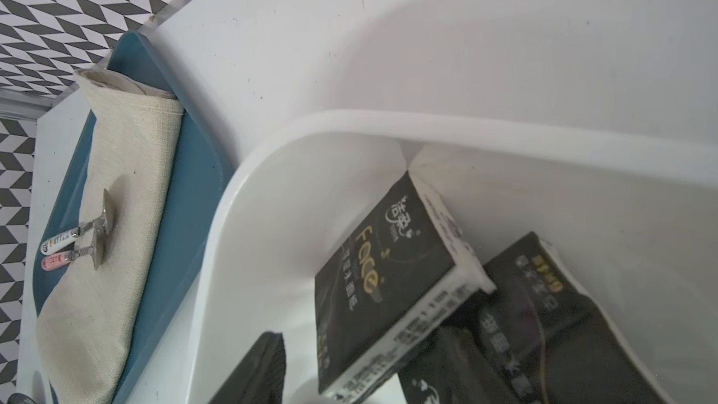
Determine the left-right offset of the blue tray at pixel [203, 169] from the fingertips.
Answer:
About 9.2 cm left, I think.
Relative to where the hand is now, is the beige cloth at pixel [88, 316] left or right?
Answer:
Left for the beige cloth at pixel [88, 316].
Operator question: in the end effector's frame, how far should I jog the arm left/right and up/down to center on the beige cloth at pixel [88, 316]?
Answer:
Go 21.5 cm left and 14.7 cm down.
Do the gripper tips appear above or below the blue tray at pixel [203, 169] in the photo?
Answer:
The gripper tips appear below the blue tray at pixel [203, 169] in the photo.
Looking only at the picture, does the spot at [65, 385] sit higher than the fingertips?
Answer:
No.
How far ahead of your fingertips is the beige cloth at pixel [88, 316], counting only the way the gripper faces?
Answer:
Looks like 12.2 cm.
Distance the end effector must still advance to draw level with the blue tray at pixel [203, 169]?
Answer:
12.5 cm along the approach axis.
